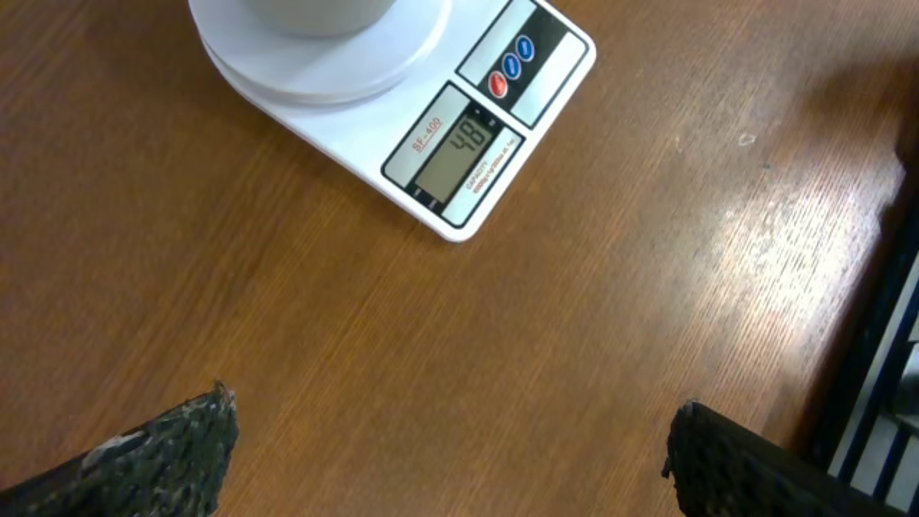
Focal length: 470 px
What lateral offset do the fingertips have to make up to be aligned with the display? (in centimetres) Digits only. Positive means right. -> +0.6
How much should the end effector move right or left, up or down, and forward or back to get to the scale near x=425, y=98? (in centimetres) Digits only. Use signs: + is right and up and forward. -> -1.9, +3.8, +20.6
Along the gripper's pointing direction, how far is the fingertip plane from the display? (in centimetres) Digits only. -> 19.8
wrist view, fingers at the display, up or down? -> up
